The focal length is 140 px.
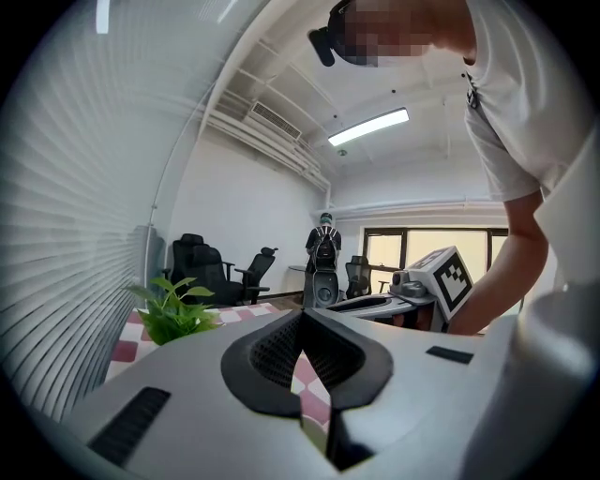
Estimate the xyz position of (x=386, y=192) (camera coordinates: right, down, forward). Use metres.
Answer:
(1.743, -0.982, 2.604)

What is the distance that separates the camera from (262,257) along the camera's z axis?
7.169 ft

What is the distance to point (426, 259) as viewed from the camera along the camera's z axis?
0.172 metres

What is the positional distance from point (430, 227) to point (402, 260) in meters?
0.884

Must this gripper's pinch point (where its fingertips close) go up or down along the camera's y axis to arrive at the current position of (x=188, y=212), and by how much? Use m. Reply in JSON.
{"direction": "up", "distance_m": 0.451}

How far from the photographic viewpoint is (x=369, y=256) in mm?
3053

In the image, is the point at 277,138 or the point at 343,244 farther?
the point at 343,244

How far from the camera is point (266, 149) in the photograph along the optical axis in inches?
84.89

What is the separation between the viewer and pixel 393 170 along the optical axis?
8.340 feet

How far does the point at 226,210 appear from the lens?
6.916 ft

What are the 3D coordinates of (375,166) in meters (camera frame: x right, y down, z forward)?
(1.676, -1.698, 2.834)

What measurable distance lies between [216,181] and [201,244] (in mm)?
1023

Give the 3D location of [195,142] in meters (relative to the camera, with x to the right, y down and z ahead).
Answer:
(-1.447, -1.322, 1.399)

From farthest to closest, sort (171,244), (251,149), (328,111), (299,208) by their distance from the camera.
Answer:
(299,208), (251,149), (328,111), (171,244)

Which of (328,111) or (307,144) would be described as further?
(307,144)

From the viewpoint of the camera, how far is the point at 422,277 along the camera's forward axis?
145 mm

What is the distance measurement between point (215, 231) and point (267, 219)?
98.8 cm

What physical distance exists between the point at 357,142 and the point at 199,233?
331.8cm

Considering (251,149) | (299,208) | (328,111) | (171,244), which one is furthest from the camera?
(299,208)

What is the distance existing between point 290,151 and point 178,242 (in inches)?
91.72

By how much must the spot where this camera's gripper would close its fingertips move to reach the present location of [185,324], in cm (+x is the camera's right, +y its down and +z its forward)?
(-23.8, 11.3, 9.3)

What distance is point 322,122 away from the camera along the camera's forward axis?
2.156 m

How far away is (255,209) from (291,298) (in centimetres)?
199.4

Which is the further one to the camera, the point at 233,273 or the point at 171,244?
the point at 233,273

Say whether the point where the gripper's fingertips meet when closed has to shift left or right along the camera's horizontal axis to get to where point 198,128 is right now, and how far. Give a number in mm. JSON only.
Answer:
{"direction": "left", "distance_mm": 1235}

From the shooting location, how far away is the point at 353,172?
3197 mm

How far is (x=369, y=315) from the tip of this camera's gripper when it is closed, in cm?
8.7
